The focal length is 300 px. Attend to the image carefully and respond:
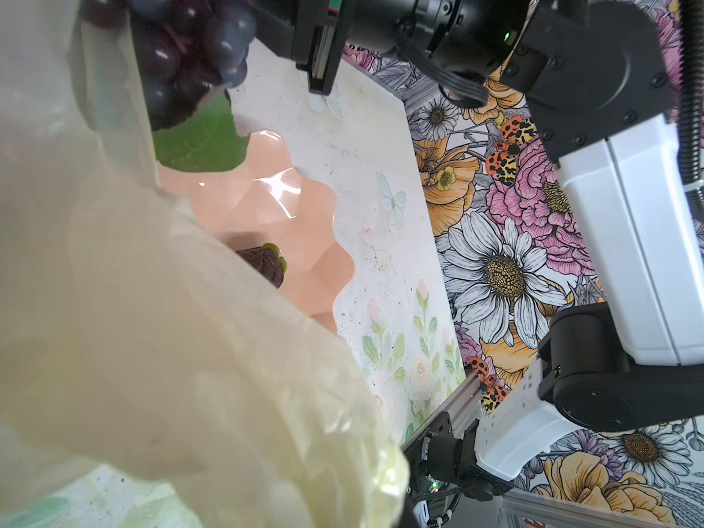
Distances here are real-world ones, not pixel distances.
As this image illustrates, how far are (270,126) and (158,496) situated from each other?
411 millimetres

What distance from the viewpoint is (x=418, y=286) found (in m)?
0.655

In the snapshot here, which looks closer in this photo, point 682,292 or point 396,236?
point 682,292

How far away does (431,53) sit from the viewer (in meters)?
0.176

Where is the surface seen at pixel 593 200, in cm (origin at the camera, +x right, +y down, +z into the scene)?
(15.8, -3.9, 18.6)

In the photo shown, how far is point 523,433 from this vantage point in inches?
13.38

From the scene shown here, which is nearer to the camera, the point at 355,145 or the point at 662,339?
the point at 662,339

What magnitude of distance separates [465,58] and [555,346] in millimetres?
257

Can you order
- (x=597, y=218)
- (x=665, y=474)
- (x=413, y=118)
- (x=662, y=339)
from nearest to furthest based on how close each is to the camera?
(x=597, y=218) → (x=662, y=339) → (x=665, y=474) → (x=413, y=118)

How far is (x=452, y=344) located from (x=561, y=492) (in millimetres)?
394

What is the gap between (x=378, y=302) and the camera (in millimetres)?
536

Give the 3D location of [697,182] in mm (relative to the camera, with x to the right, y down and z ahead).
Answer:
(215, -47, 174)

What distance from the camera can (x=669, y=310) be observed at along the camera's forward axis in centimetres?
20.1

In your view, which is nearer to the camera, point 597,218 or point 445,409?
point 597,218

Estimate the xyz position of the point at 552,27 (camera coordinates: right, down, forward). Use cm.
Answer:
(10.3, -11.2, 14.3)

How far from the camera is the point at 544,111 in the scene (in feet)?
0.558

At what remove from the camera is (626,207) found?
181mm

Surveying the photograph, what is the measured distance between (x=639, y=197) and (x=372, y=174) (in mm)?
478

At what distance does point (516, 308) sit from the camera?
2.362 ft

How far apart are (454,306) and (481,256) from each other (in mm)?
150

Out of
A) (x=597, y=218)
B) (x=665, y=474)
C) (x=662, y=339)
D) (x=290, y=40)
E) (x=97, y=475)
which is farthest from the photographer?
(x=665, y=474)

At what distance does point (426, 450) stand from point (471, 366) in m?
0.350

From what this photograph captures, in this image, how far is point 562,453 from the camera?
0.676 metres
